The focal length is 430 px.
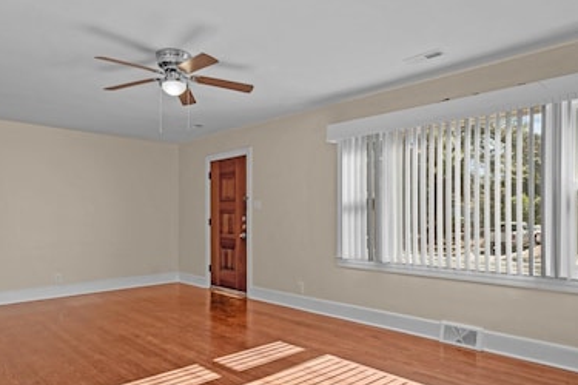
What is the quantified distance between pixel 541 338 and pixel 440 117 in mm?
2074

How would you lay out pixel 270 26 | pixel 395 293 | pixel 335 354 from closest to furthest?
pixel 270 26
pixel 335 354
pixel 395 293

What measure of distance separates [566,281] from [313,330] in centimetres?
231

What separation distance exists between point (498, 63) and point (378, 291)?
8.17 feet

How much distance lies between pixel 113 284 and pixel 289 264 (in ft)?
10.0

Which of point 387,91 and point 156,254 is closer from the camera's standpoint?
point 387,91

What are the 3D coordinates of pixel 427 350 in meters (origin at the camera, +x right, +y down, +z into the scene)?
(1.23, 1.42, 3.89)

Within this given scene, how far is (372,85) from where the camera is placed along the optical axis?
4609 mm

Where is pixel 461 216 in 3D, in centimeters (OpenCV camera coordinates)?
(158, 23, 407)

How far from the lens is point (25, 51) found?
342 centimetres

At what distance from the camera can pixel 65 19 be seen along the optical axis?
9.48ft

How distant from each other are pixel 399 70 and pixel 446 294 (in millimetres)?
2160

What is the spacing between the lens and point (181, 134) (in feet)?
22.7

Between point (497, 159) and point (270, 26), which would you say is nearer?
point (270, 26)

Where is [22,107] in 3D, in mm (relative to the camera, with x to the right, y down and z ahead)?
(-3210, -1021, 5092)

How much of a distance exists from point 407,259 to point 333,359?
1415 mm

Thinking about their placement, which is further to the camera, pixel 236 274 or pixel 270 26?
pixel 236 274

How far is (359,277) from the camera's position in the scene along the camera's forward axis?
494 cm

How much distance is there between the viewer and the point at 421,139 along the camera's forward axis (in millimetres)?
4402

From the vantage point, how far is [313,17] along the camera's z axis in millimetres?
2997

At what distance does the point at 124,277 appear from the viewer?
6.96 meters

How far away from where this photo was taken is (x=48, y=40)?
3.23 metres

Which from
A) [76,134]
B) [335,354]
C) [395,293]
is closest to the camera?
[335,354]
